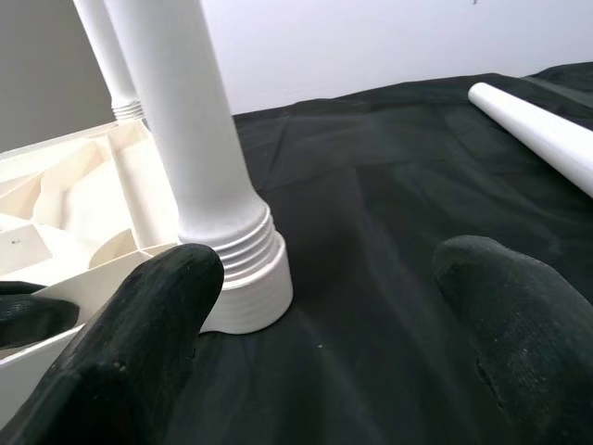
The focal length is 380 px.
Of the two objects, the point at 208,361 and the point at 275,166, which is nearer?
the point at 208,361

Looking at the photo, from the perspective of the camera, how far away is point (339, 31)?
0.496m

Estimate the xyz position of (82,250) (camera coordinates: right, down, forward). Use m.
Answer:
(-0.140, 0.022, 0.243)

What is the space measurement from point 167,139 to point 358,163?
20.8cm

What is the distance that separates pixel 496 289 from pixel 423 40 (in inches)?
19.52

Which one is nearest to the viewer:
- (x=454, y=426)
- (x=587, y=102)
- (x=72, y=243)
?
(x=454, y=426)

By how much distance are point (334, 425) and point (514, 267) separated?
9.9 cm

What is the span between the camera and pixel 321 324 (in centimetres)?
18.3

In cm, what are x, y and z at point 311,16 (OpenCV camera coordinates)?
(2.0, -26.6, 49.3)

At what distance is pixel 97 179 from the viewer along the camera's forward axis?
375mm

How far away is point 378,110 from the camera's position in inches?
17.83

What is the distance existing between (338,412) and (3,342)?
0.501 feet

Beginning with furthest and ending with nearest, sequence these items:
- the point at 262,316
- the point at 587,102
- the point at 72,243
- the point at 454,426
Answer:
1. the point at 587,102
2. the point at 72,243
3. the point at 262,316
4. the point at 454,426

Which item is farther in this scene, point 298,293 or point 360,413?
point 298,293

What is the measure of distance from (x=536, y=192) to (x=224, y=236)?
8.31 inches

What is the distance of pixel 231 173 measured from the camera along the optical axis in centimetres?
16.2

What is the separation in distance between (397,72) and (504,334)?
50.0cm

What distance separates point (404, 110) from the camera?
17.29 inches

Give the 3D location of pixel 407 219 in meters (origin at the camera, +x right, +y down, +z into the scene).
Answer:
(0.072, 0.001, 0.245)

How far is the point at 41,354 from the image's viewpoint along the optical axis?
0.155 metres

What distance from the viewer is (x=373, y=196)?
27.7cm

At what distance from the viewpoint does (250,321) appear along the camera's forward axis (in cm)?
17.9

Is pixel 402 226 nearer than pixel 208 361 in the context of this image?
No
